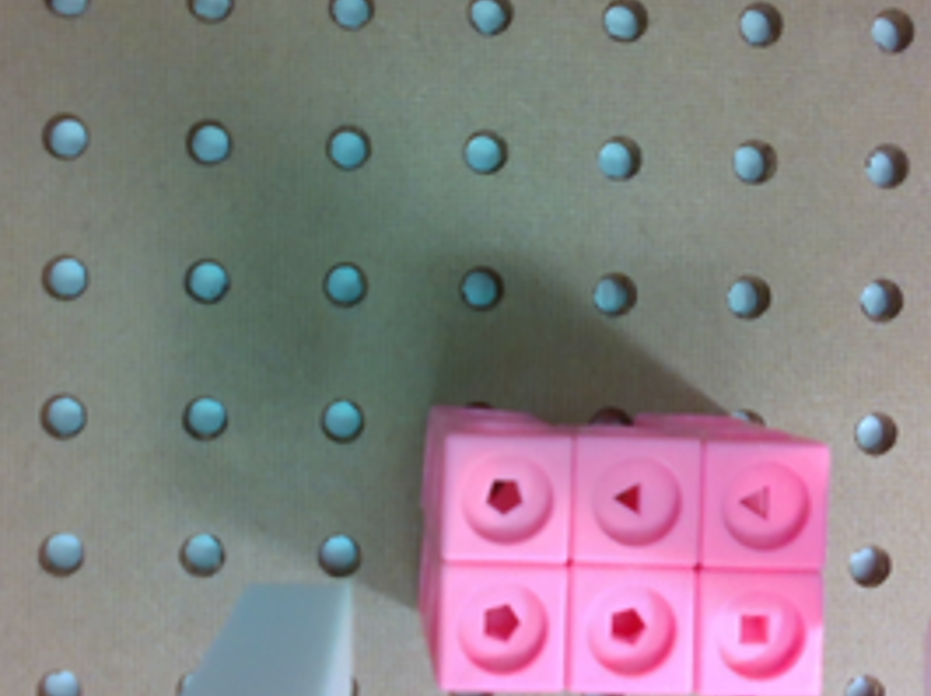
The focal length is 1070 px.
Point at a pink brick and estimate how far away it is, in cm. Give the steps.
Pixel: (628, 613)
Opposite edges: (628, 694), (633, 568)
Apparent size = sqrt((633 - 628)^2 + (694 - 568)^2) = 126 px
Physical size ≈ 1.9 cm
Distance from the camera = focal length * physical size / apparent size = 1070 * 1.9 / 126 = 16.1 cm
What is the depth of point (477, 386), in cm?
20.1
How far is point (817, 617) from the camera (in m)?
0.17
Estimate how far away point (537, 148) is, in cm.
20.0
